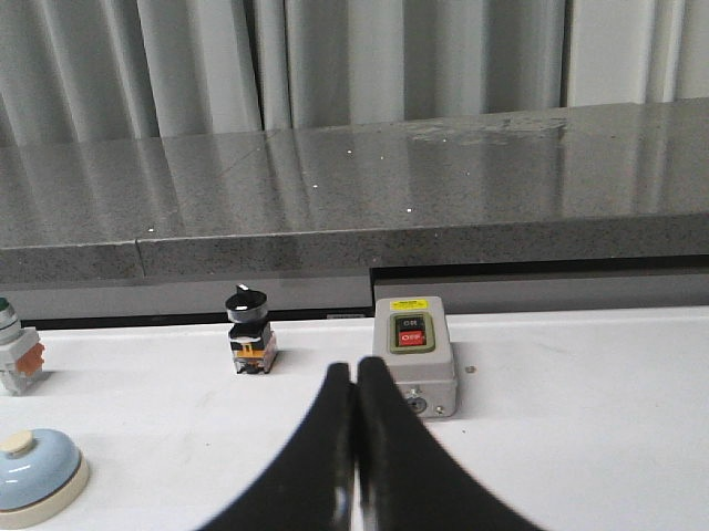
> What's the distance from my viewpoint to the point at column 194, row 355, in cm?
50.7 cm
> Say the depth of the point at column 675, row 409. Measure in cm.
38.7 cm
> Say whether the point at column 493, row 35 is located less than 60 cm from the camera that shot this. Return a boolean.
false
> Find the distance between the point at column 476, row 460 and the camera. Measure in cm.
35.9 cm
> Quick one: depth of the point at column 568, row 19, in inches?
39.7 in
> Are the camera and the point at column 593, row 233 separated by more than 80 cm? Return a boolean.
false
